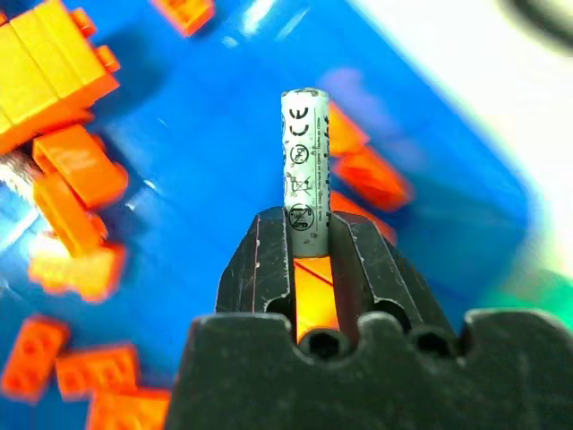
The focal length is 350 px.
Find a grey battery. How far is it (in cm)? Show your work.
Location: (304, 169)
Edge pixels: (305, 89), (306, 257)
Span in pixels = sqrt((306 - 305)^2 + (257 - 89)^2) = 168 px
Physical span ≈ 5.0 cm
Depth = focal length * physical span / span in pixels = 350 * 5.0 / 168 = 10.4 cm
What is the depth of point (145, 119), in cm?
15.9
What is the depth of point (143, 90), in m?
0.159
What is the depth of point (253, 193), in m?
0.166
